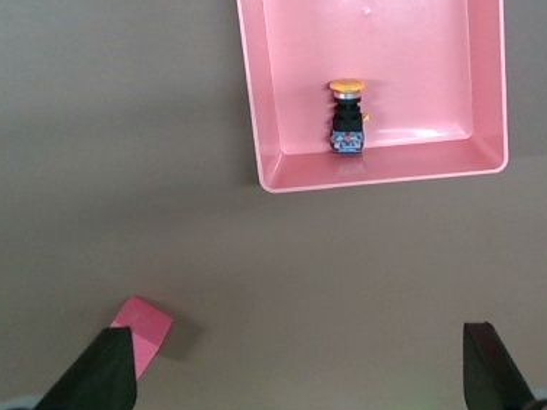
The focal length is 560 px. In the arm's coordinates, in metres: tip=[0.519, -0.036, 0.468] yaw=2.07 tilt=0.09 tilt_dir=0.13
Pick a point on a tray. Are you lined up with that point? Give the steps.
Tray: at (245, 10)
Where the gripper would land: (336, 99)
Gap right in the image ≈ -0.083 m
Gap up in the image ≈ 0.094 m
Image right, in the arm's axes = (cos(yaw), sin(yaw)) = (cos(2.07), sin(2.07)) = (-0.479, 0.878)
Image up, in the arm's axes = (-sin(yaw), cos(yaw)) = (-0.878, -0.479)
Move = gap right × image right + gap up × image up = -0.083 × (-0.479, 0.878) + 0.094 × (-0.878, -0.479) = (-0.043, -0.118) m
New position = tip + move = (0.519, -0.036) + (-0.043, -0.118) = (0.476, -0.154) m
Distance to move = √((-0.043)² + (-0.118)²) = 0.126 m
Lined up (within 0.02 m)? 0.126 ≥ 0.02, so no
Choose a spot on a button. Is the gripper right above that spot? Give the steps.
Button: at (348, 113)
Where the gripper would land: (336, 99)
Gap right in the image ≈ 0.012 m
Gap up in the image ≈ -0.016 m
Image right, in the arm's axes = (cos(yaw), sin(yaw)) = (cos(2.07), sin(2.07)) = (-0.479, 0.878)
Image up, in the arm's axes = (-sin(yaw), cos(yaw)) = (-0.878, -0.479)
Move = gap right × image right + gap up × image up = 0.012 × (-0.479, 0.878) + (-0.016) × (-0.878, -0.479) = (0.008, 0.018) m
New position = tip + move = (0.519, -0.036) + (0.008, 0.018) = (0.527, -0.018) m
Distance to move = √(0.008² + 0.018²) = 0.01970 m
Lined up (within 0.02 m)? 0.01970 < 0.02, so yes
